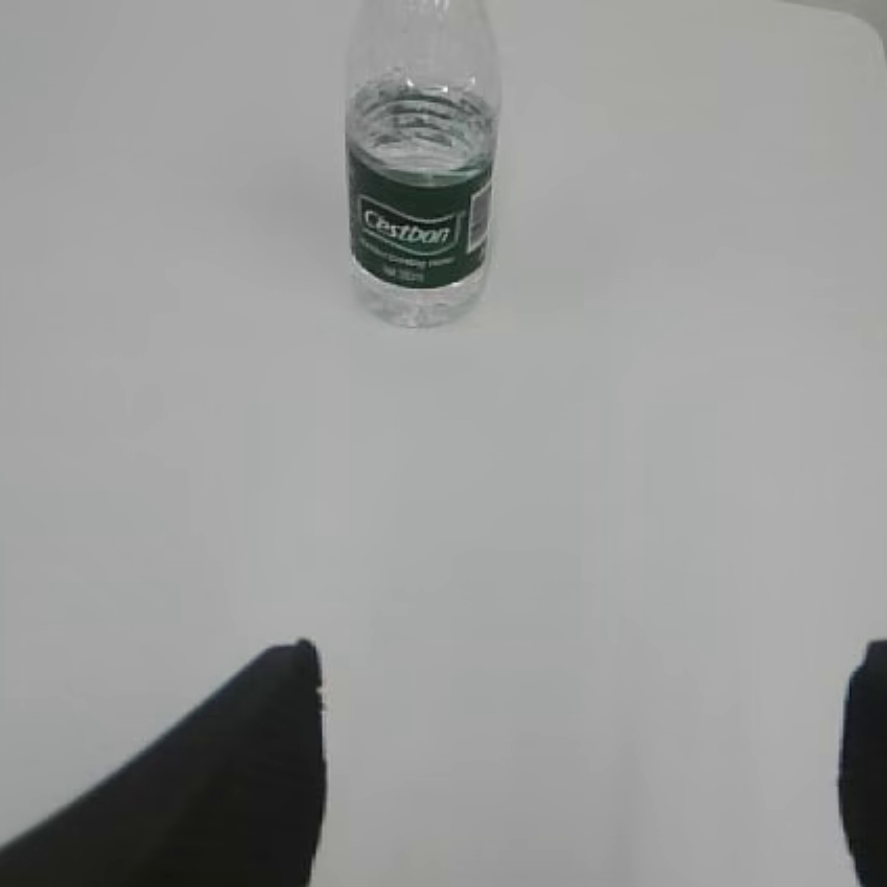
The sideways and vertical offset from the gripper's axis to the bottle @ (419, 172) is 5.6 centimeters to the left and 1.2 centimeters up.
